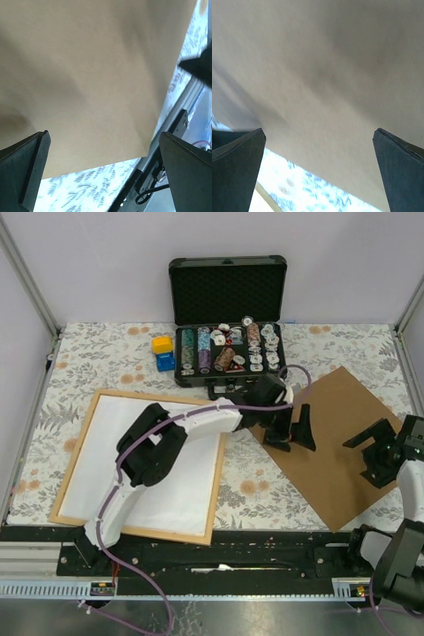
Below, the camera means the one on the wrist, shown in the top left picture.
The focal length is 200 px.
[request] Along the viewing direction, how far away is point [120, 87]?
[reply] ~23cm
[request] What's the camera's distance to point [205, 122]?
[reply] ~64cm
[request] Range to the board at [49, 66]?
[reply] ~15cm
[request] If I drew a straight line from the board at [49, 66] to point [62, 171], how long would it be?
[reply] ~11cm
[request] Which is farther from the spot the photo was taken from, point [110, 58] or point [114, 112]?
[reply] point [114, 112]
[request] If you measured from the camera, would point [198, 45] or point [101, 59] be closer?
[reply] point [101, 59]
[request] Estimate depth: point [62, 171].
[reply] ~20cm
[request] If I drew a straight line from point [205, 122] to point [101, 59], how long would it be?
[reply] ~57cm
